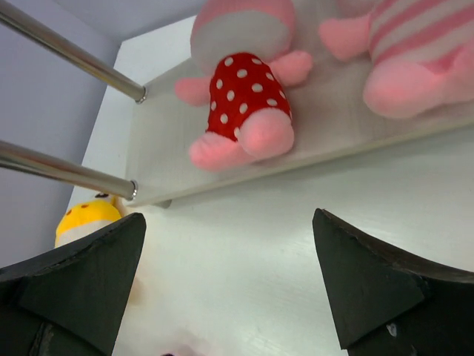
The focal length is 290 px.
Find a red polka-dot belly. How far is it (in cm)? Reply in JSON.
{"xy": [244, 88], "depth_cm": 23.2}
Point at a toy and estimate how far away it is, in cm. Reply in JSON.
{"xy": [241, 37], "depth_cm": 24.6}
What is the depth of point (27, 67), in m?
0.605
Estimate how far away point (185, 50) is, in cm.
54.1
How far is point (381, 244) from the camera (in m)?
0.096
